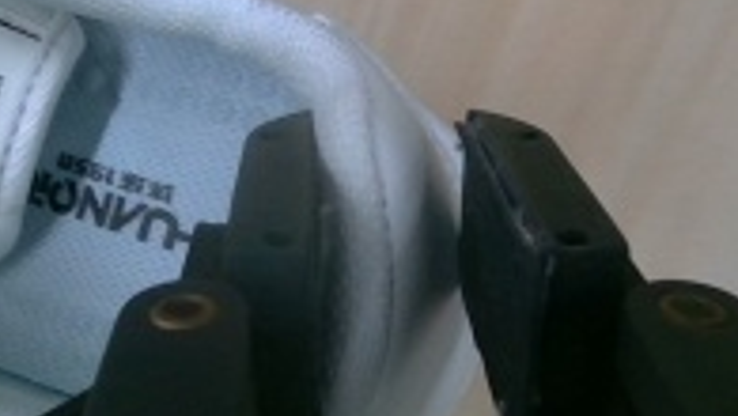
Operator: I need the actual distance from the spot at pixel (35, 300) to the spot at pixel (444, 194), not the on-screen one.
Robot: Roughly 7.9 centimetres.
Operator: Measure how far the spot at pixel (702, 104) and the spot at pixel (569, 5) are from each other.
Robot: About 4.2 centimetres, straight-line.
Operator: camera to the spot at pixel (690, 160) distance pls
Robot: Somewhere near 21.3 centimetres.
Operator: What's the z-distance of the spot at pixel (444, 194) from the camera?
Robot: Roughly 11.0 centimetres from the viewpoint.
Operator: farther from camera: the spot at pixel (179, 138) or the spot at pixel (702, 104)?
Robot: The spot at pixel (702, 104) is more distant.
